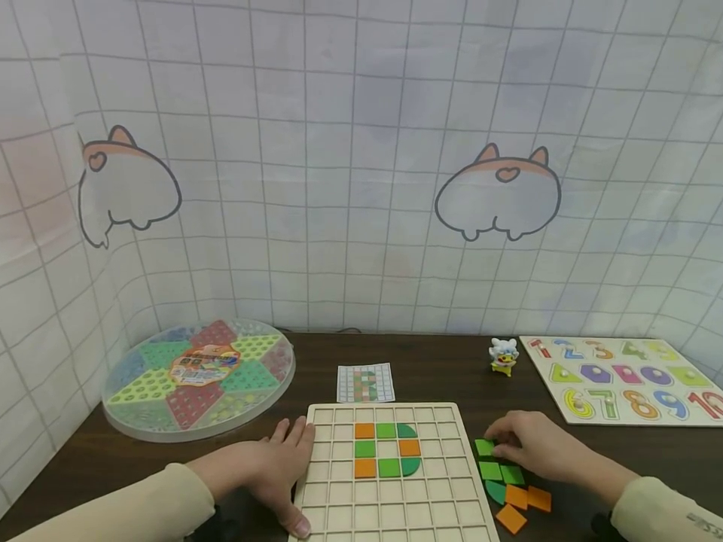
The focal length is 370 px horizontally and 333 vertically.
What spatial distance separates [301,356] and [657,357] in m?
0.67

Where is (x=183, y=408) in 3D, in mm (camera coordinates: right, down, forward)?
(-258, 222, 564)

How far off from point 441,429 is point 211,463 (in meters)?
0.31

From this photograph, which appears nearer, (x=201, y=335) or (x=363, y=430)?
(x=363, y=430)

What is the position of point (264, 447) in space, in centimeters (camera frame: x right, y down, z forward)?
(-10.3, 20.8, 40.5)

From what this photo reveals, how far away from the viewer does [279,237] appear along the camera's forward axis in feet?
2.18

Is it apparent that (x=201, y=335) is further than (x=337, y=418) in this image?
Yes

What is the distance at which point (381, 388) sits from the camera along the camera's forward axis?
60.7cm

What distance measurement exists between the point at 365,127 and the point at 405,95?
75 millimetres

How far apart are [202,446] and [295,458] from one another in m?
0.17

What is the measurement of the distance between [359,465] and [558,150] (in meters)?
0.58

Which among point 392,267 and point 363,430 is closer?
point 363,430

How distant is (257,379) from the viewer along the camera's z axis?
2.002 feet

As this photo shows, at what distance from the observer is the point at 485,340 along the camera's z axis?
2.448ft

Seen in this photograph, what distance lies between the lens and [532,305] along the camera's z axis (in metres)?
0.72

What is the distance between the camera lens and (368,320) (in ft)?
2.50

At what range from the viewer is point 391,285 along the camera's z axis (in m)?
0.71

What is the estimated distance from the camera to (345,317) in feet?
2.49

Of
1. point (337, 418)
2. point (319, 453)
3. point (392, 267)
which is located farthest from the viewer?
point (392, 267)

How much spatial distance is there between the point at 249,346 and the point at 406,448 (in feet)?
1.12

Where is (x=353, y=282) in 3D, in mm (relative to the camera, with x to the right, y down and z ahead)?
(-14, 25, 716)

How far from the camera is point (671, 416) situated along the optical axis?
551 mm

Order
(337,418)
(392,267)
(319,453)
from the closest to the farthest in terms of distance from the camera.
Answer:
(319,453), (337,418), (392,267)
